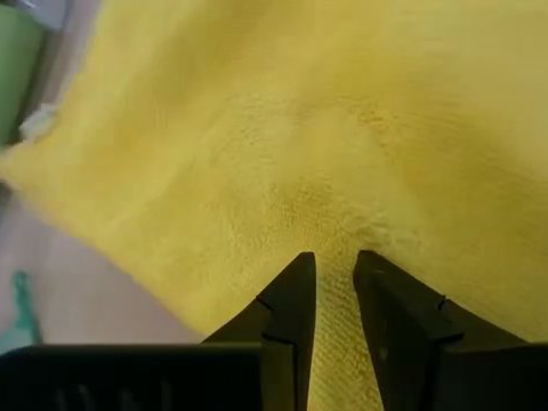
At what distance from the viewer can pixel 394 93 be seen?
0.368ft

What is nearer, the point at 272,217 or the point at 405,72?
the point at 405,72

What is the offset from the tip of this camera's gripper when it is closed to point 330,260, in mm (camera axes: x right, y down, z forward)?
(0, -3, 5)

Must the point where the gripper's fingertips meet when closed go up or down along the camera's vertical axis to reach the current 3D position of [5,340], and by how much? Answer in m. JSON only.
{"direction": "down", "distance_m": 0.064}

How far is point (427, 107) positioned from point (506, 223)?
1.53 inches

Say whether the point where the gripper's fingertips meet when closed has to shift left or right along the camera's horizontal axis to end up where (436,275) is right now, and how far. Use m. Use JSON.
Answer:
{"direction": "right", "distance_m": 0.025}

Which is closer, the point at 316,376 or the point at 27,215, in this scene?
the point at 316,376

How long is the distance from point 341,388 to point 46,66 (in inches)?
12.07

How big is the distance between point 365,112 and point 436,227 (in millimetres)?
44

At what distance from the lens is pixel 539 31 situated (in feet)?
0.291

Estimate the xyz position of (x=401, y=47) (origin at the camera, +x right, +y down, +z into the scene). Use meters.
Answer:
(0.040, -0.049, 0.112)

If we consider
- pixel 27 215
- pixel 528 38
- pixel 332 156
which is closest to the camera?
pixel 528 38

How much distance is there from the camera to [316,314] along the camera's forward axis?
110 millimetres

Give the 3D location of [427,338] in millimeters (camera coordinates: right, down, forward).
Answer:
(25, 22, 59)

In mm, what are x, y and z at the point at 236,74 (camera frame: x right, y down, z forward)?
(-16, -56, 159)

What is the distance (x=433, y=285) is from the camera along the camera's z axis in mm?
94

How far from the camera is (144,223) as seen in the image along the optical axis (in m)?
0.177

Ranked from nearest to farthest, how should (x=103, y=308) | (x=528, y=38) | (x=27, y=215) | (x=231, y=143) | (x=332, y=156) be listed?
(x=528, y=38) → (x=332, y=156) → (x=231, y=143) → (x=103, y=308) → (x=27, y=215)

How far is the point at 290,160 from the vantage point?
0.131 metres

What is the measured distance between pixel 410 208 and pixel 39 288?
225mm

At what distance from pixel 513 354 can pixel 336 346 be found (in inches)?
2.76

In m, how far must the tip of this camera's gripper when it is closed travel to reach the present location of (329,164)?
0.035

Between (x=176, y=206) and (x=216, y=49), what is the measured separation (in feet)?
0.235

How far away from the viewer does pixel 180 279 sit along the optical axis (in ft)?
0.507

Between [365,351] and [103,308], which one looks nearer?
[365,351]

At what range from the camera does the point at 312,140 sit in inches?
5.03

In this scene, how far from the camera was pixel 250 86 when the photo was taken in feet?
0.504
